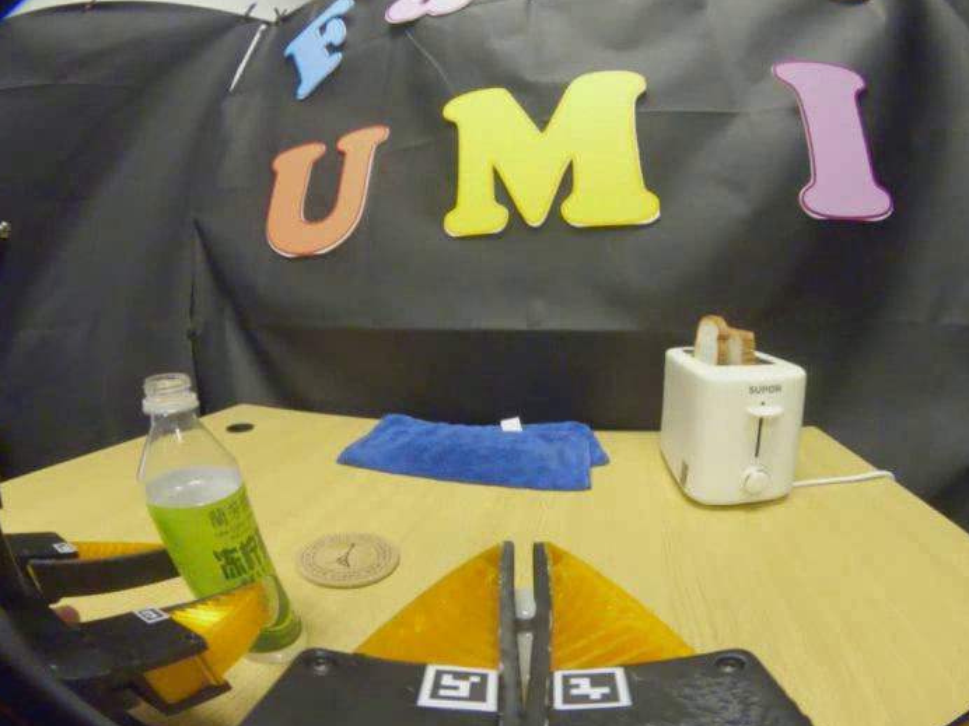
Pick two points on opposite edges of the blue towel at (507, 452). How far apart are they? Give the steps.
True span ≈ 37.3 cm
Edges: (350, 445), (607, 458)
Span in the image = √((607 - 350)² + (458 - 445)²) = 257 px
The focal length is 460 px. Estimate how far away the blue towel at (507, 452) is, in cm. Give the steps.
Distance = focal length × true span / span in the image = 460 × 37.3 / 257 = 66.8 cm
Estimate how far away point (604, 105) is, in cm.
63.3
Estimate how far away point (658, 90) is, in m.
0.592
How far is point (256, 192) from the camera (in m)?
0.970
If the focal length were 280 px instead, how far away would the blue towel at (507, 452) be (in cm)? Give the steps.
Distance = focal length × true span / span in the image = 280 × 37.3 / 257 = 40.6 cm
